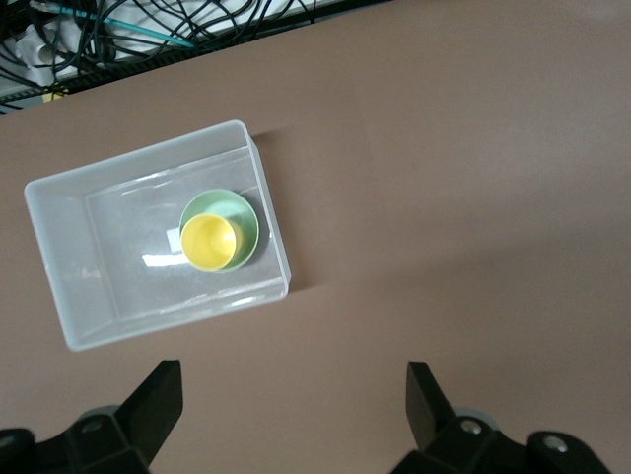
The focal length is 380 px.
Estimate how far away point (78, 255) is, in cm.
58.9
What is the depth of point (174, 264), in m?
0.611
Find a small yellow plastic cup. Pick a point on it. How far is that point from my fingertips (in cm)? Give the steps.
Where the fingertips would meet: at (294, 385), depth ≈ 16.4 cm
Small yellow plastic cup: at (211, 239), depth ≈ 54.4 cm
Ahead = object depth - fingertip depth = 54.4 - 16.4 = 38.0 cm
Right of the fingertips ≈ -14.2 cm
Down from the fingertips ≈ -6.5 cm
Total distance = sqrt(ahead^2 + right^2 + down^2) = sqrt(38.0^2 + (-14.2)^2 + (-6.5)^2) = 41.1 cm
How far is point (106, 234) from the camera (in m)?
0.616
